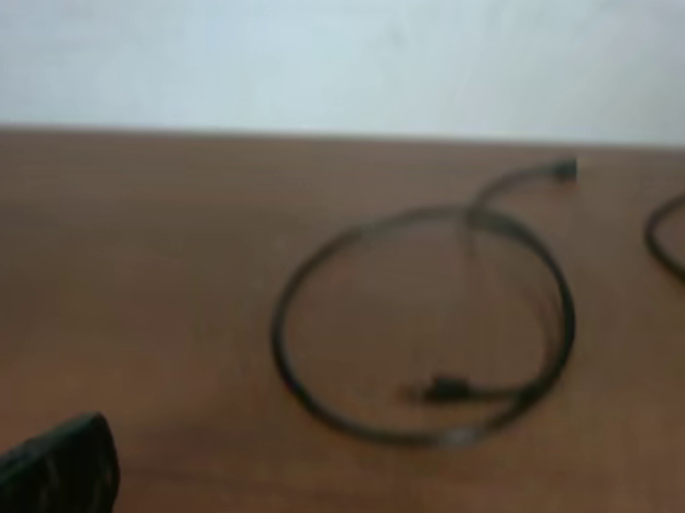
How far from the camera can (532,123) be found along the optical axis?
0.595 m

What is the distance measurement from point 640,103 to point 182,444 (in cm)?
48.3

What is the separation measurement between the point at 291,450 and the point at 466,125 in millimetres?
390

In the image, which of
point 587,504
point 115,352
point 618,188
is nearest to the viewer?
point 587,504

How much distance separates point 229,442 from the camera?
0.335m

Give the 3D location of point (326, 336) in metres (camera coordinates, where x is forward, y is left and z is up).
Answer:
(0.394, 0.008, -0.048)

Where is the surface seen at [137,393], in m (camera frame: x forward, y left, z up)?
(0.370, 0.109, -0.074)

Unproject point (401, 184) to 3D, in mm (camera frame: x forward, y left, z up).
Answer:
(553, -53, 63)

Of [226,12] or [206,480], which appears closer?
[206,480]

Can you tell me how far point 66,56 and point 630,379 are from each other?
595 mm

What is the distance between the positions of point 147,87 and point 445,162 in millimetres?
308

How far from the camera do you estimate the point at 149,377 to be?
0.380 metres

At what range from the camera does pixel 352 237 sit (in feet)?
1.591

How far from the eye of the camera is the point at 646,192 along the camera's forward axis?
20.04 inches

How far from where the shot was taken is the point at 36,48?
2.162ft

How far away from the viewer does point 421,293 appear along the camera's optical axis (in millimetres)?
422

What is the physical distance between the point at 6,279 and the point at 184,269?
0.393ft

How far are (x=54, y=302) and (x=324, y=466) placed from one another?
23.3 centimetres

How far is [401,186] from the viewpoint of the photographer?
549mm

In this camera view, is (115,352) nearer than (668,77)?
Yes

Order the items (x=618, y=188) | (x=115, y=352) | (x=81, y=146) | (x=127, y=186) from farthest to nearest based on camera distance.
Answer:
(x=81, y=146), (x=127, y=186), (x=618, y=188), (x=115, y=352)

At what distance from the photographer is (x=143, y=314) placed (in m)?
0.430
